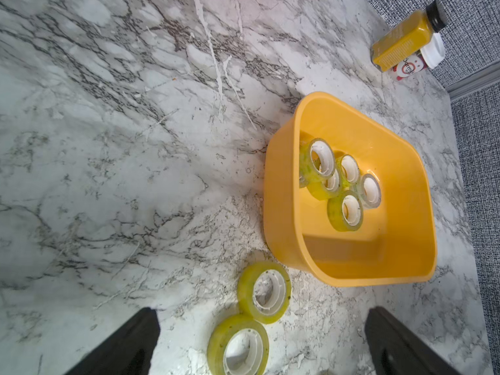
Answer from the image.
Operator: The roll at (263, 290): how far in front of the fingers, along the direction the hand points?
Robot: 0.079 m
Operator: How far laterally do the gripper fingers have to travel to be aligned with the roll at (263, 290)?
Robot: 0.005 m to the right
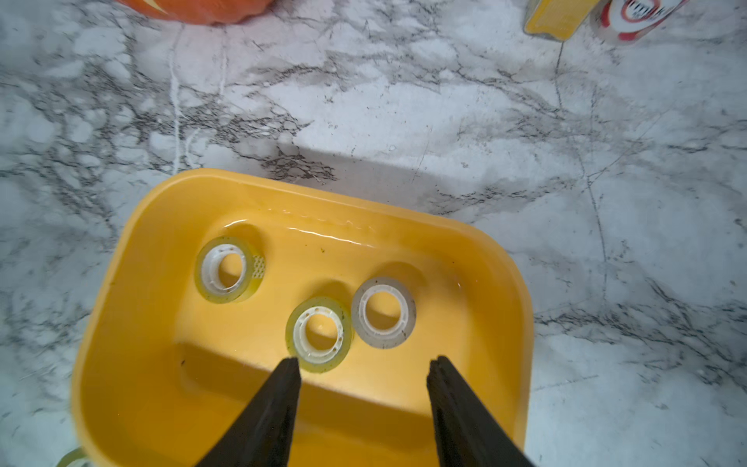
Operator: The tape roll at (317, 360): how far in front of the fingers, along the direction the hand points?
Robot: 0.063 m
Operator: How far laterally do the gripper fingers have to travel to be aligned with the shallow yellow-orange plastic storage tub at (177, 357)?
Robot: 0.147 m to the left
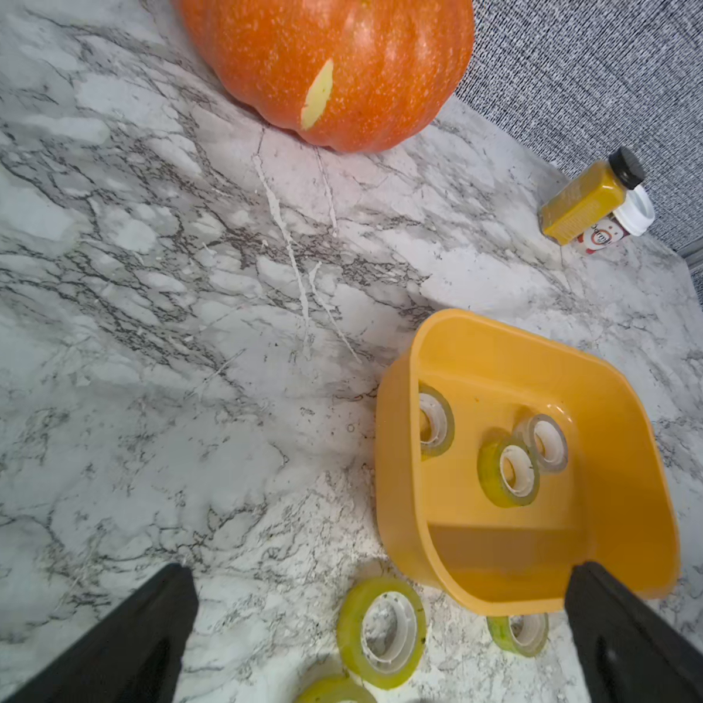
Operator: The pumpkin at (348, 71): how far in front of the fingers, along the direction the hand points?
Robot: 0.226 m
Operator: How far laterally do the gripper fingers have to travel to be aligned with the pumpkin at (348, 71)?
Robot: 0.015 m to the left
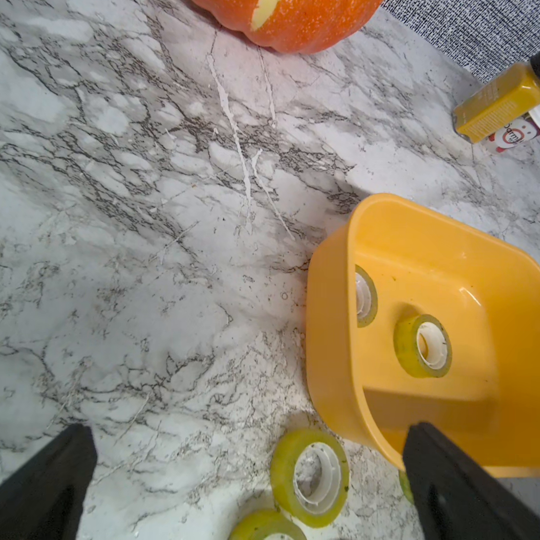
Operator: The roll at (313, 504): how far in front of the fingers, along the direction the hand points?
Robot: 0.047 m
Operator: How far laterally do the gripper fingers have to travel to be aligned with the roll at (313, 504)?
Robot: 0.041 m to the right
